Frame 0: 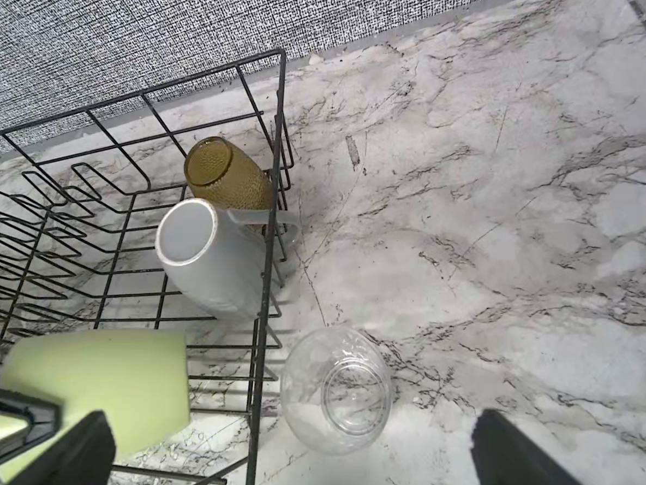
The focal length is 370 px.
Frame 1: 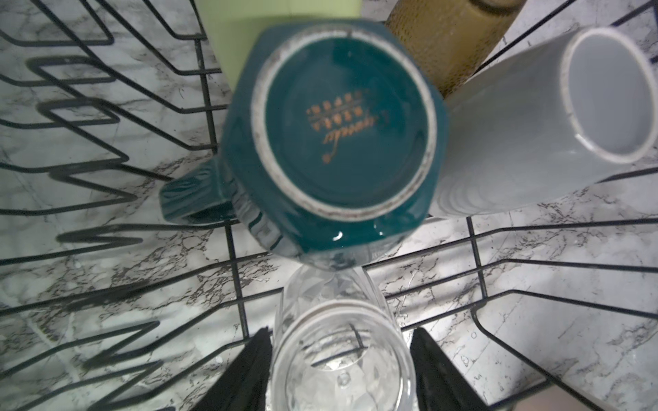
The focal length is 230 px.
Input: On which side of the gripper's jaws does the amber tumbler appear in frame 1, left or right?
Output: Right
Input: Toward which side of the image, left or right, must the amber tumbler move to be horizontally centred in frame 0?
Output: Right
